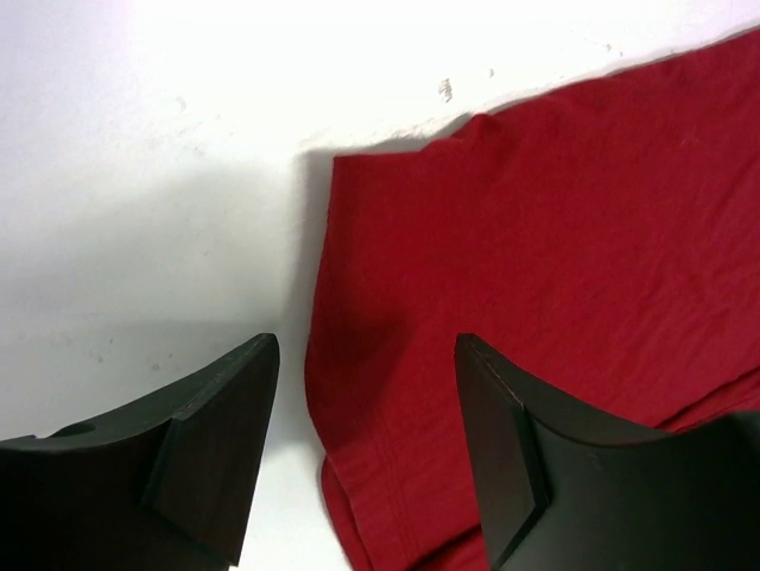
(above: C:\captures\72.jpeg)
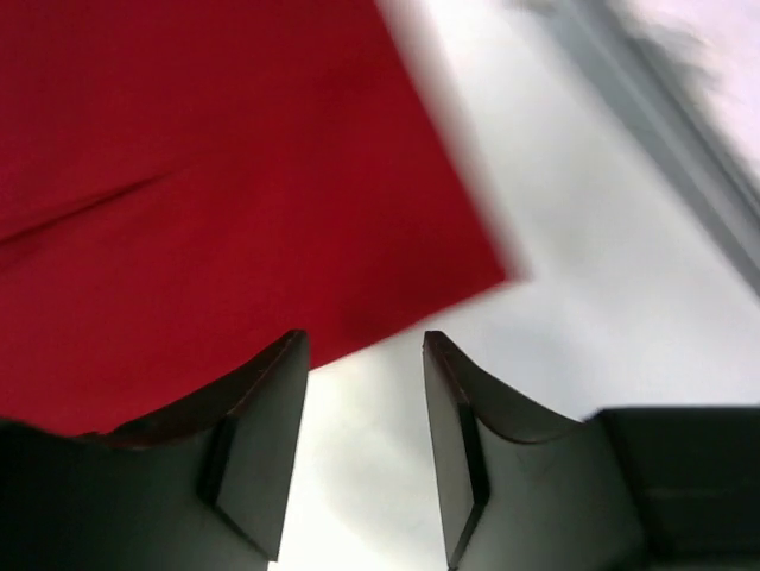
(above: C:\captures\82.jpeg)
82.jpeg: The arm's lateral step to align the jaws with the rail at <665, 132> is 116 mm to the right.
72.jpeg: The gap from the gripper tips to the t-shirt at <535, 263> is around 80 mm.
